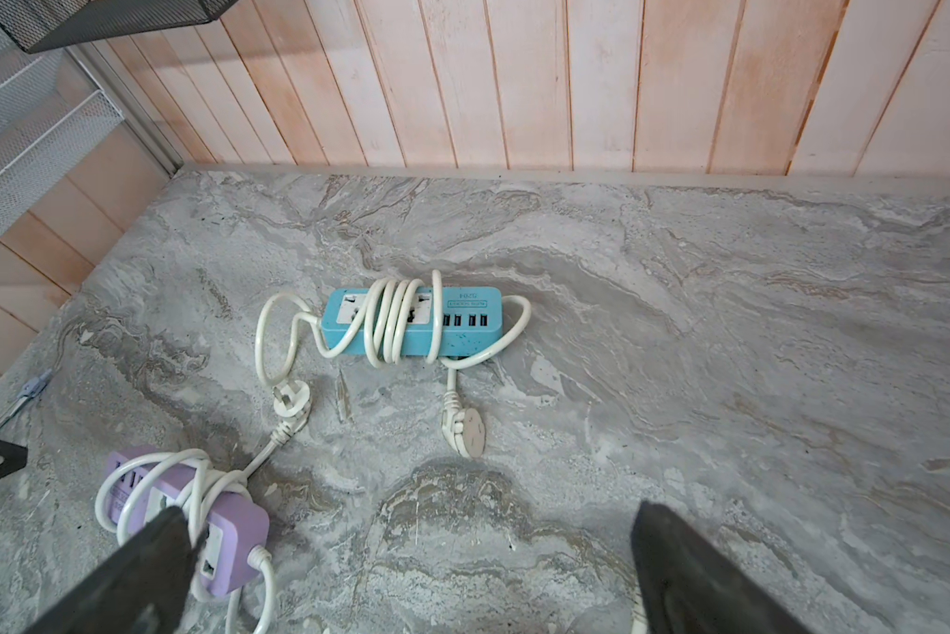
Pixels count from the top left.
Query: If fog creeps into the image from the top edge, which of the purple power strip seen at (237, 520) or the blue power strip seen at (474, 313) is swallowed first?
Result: the blue power strip
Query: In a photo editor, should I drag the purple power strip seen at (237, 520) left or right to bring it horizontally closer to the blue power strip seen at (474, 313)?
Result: right
